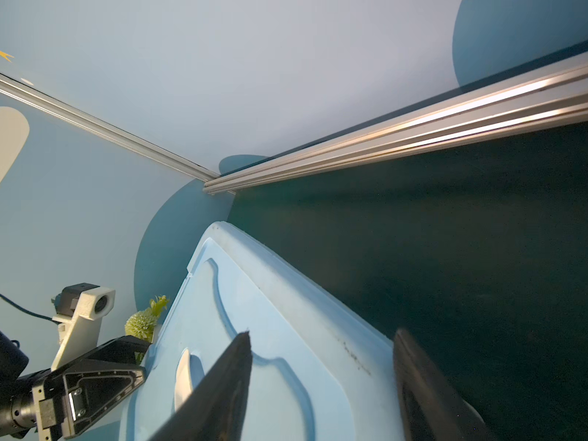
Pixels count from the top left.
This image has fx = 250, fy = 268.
[INFO] the point at 144,167 camera depth: 759 mm.
[INFO] viewer distance to the point at 85,363: 316 mm.
[INFO] depth reading for the point at 475,376: 208 mm.
[INFO] range the point at 144,167 to the point at 475,376: 852 mm.
[INFO] the point at 498,33 vs the point at 451,269 closest: The point at 498,33.
[INFO] the point at 540,395 distance from lens: 174 mm.
[INFO] sensor-to-point at 366,364 distance: 100 mm.
